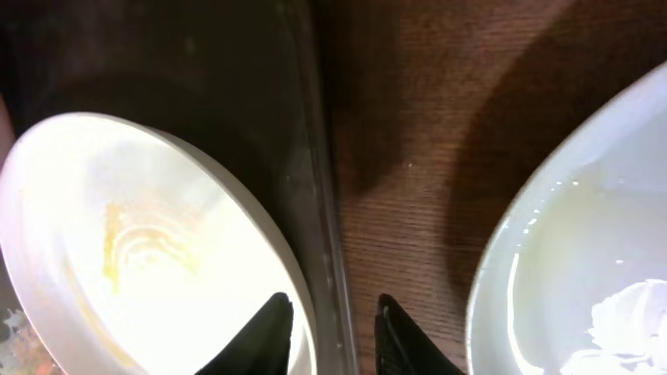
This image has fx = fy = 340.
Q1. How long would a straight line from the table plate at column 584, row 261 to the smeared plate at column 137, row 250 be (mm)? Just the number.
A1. 184

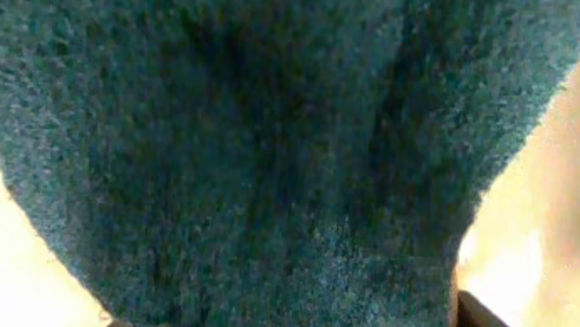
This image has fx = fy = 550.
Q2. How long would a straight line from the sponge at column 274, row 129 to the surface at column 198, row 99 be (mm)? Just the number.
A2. 10

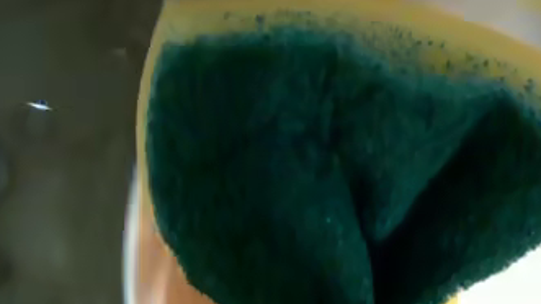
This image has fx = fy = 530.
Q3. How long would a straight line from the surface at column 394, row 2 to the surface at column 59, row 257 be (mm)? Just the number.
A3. 92

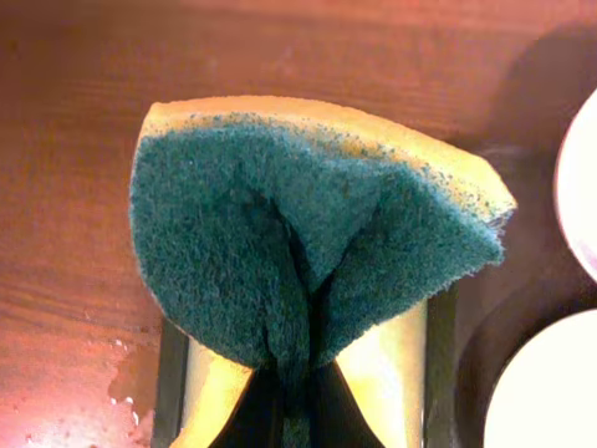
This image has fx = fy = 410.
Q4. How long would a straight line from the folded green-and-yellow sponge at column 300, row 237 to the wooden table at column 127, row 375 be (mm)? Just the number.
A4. 277

